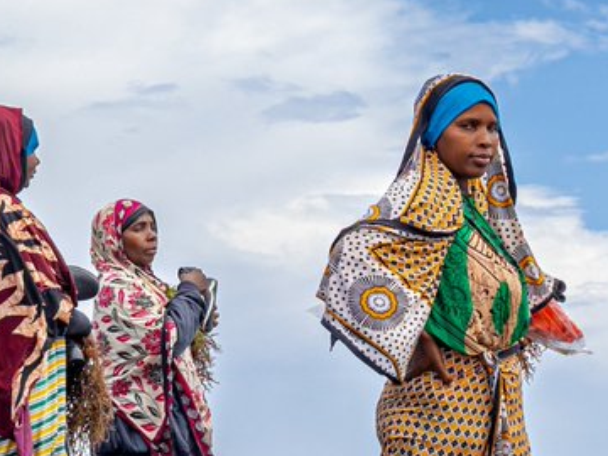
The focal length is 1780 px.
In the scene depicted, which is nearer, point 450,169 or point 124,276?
point 450,169

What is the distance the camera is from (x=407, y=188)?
7003 mm

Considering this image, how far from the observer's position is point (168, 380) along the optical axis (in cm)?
916

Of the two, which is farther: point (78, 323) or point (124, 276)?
point (124, 276)

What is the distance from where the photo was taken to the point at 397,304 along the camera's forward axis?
22.1ft

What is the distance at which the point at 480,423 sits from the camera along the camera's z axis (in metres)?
6.91

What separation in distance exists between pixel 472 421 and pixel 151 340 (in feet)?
8.53

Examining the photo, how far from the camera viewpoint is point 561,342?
7.53 metres

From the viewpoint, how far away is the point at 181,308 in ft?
30.0

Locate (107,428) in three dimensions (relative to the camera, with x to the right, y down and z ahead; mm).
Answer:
(-909, 931, 8252)

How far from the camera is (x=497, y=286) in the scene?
698 cm

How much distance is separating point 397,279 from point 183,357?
2.76 metres

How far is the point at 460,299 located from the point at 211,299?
289 centimetres

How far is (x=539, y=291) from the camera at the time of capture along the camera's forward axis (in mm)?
7362

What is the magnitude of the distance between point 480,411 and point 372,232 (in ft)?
2.58

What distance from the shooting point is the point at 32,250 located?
293 inches

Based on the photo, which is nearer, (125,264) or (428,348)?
(428,348)

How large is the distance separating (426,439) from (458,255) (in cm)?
71

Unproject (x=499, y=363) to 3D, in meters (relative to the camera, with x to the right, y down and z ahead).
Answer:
(0.73, 0.52, 7.00)

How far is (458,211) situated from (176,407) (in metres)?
2.74

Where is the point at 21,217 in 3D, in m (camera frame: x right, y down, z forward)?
(-1.20, -0.04, 7.54)
